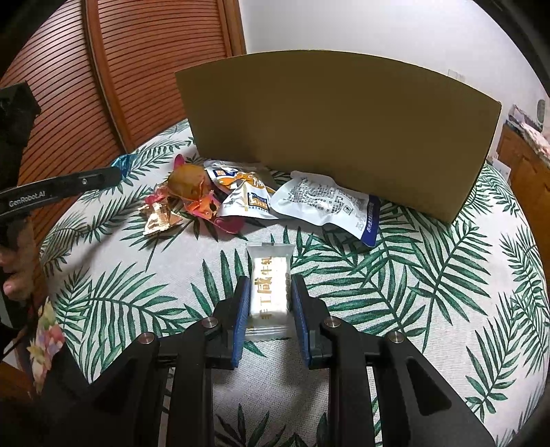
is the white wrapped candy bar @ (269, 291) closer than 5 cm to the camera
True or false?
False
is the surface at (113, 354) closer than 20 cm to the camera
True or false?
True
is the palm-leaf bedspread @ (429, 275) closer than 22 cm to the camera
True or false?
True
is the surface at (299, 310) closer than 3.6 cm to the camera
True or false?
False
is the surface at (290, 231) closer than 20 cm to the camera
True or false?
True
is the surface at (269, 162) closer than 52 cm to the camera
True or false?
True
